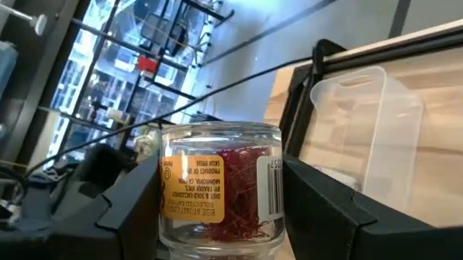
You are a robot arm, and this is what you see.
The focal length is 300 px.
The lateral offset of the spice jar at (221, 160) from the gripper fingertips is 4 mm left.
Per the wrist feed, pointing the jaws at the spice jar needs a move up.
